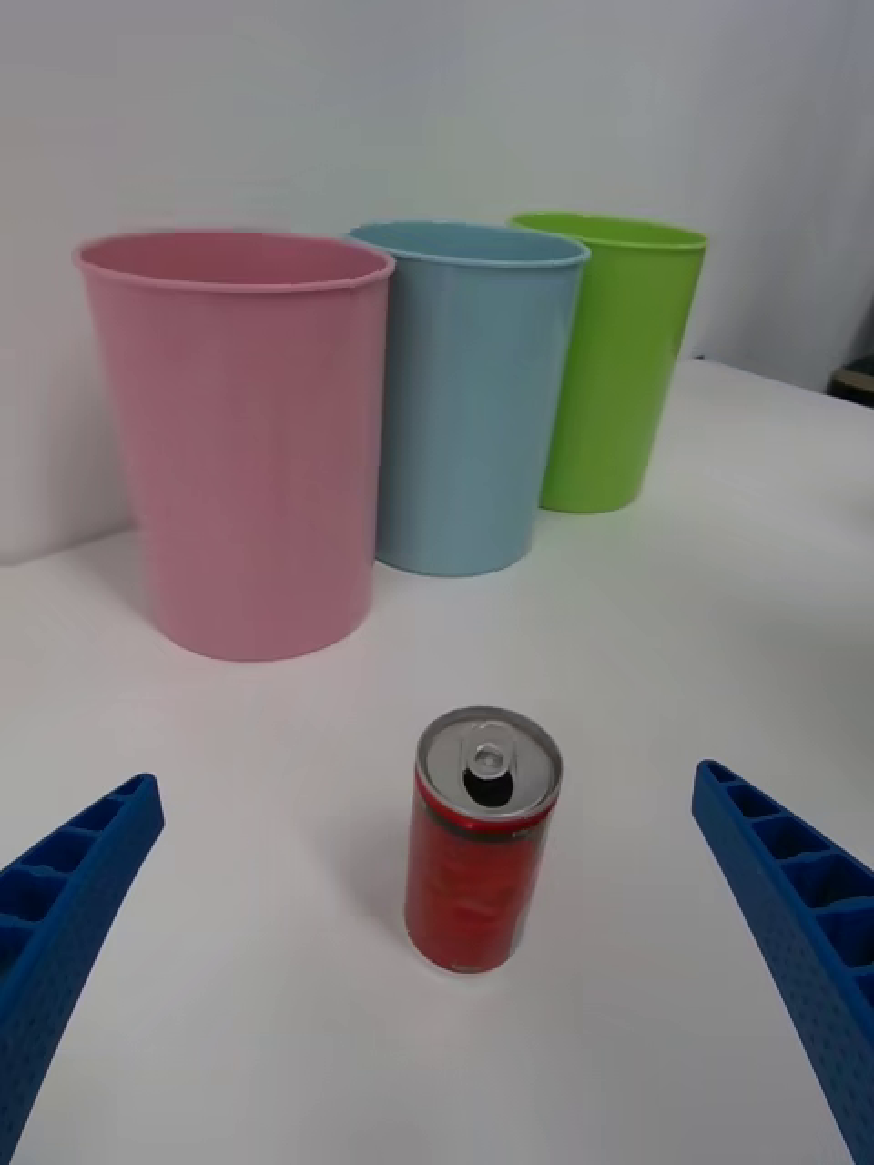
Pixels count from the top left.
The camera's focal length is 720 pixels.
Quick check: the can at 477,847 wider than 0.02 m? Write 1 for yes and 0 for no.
1
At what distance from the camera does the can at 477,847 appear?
242 mm
